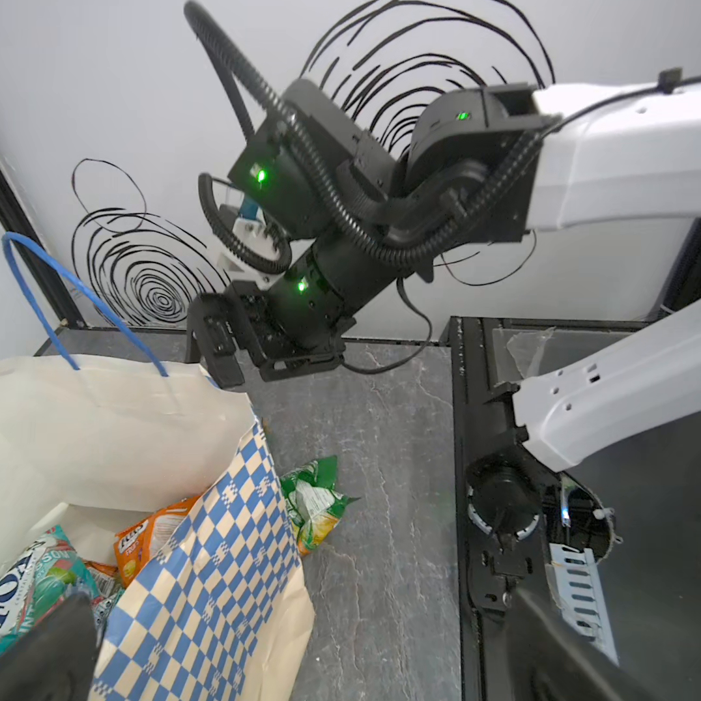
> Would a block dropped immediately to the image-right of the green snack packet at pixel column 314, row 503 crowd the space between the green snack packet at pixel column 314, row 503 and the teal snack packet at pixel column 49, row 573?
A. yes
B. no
B. no
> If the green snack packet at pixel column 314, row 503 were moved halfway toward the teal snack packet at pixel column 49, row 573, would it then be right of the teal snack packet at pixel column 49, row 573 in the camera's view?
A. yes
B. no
A. yes
